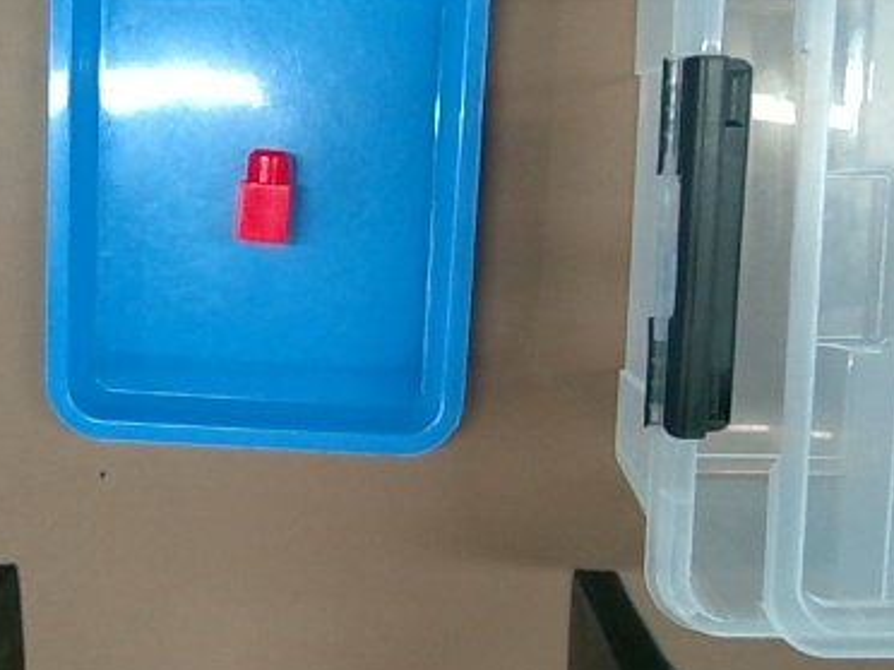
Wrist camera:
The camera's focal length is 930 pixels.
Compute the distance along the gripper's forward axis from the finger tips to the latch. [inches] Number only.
10.6

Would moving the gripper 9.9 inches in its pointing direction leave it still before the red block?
yep

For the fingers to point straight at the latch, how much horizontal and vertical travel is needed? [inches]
right 6.7 and up 2.1

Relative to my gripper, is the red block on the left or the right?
left

